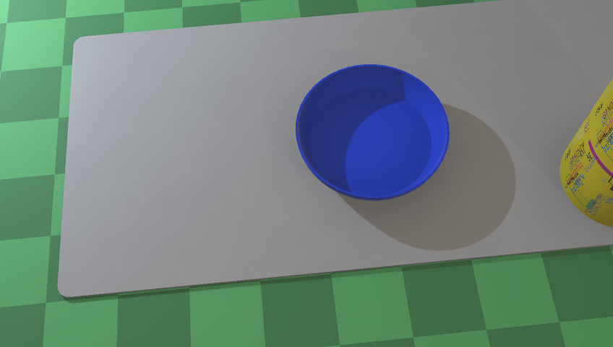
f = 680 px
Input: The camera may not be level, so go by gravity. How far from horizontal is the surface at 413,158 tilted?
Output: 0 deg.
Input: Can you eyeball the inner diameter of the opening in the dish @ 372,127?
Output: 0.11m.
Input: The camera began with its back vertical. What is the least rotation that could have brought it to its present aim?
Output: 64 deg.
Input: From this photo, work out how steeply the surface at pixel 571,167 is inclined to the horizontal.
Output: 89 deg.
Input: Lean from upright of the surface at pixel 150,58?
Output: 90 deg.
